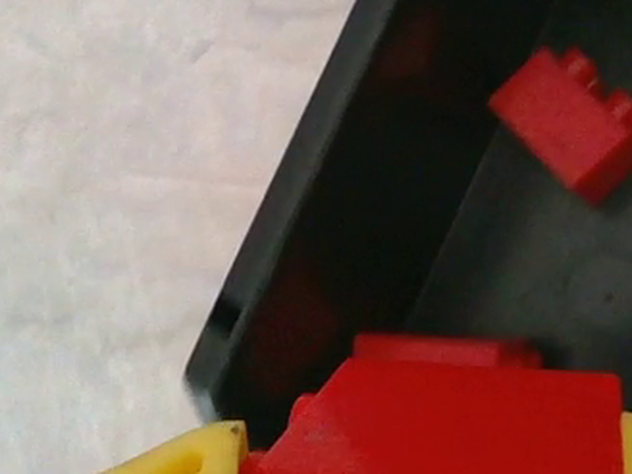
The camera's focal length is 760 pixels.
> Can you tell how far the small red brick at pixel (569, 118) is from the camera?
17.3 cm.
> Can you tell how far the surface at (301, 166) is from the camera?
15.7 cm.
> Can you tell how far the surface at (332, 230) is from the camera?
17.0 cm.
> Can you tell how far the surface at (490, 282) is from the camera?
21.1 cm.
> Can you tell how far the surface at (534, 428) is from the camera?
8.1 cm.
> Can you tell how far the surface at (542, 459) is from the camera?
7.4 cm.
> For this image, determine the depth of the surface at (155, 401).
27.1 cm.
